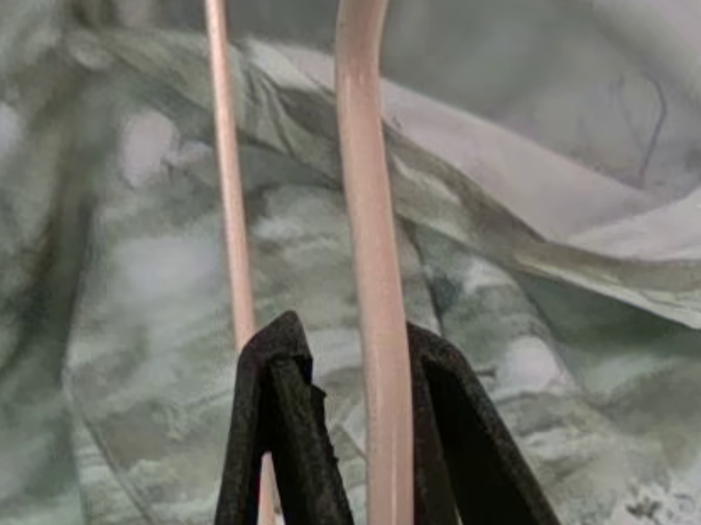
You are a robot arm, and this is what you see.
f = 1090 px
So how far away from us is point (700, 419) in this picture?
Point (700, 419) appears at a camera distance of 27.2 centimeters.

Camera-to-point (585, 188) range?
The camera is separated from point (585, 188) by 34.5 centimeters.

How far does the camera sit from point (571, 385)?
The camera is separated from point (571, 385) by 28.4 centimeters.

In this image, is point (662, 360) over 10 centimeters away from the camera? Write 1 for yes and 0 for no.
1

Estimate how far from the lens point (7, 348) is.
The z-distance from the camera to point (7, 348) is 38.7 centimeters.

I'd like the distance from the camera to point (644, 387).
Relative to the camera, point (644, 387) sits at a depth of 28.1 centimeters.

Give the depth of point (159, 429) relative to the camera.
Looking through the camera, point (159, 429) is about 34.0 centimeters away.

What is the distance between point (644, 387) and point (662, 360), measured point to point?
A straight line from point (644, 387) to point (662, 360) would be 0.8 centimeters long.

